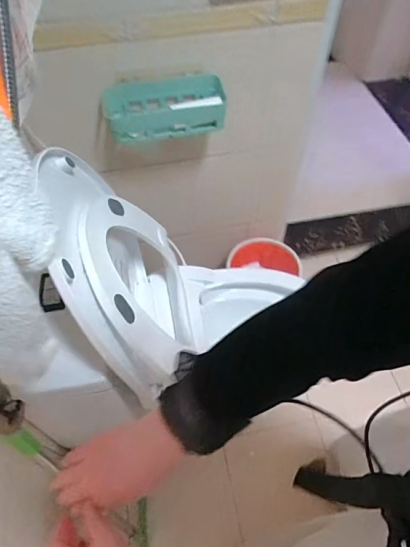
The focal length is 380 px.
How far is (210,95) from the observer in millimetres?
851

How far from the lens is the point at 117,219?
661 millimetres

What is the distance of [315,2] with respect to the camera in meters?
0.77

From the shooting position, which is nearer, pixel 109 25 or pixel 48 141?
pixel 109 25

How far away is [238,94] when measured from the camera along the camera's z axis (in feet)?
3.37

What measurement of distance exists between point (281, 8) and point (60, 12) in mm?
415

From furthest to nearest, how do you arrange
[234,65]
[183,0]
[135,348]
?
[234,65], [183,0], [135,348]

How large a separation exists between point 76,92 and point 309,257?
1050 mm

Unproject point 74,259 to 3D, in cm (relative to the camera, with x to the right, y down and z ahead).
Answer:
(-18.2, -2.0, 53.2)

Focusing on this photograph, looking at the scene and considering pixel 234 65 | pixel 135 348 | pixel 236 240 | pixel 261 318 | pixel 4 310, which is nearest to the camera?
pixel 4 310

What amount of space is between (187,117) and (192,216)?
45.8 centimetres

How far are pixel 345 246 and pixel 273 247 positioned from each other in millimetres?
454

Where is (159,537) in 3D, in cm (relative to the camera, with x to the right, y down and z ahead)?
(-12.2, 70.9, 102.7)

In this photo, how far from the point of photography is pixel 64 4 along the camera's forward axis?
67.7 cm

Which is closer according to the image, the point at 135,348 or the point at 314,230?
the point at 135,348

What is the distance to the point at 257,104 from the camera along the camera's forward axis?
113.1 centimetres

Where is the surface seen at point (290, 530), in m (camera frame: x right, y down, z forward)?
(0.167, 0.502, 0.748)

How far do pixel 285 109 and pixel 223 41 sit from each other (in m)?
0.54

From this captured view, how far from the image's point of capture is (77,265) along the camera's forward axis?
537 millimetres

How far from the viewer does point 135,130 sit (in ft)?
2.56

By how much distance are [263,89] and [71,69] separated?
53.0 centimetres

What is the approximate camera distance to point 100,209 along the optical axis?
0.63m

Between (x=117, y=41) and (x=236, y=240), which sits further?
(x=236, y=240)
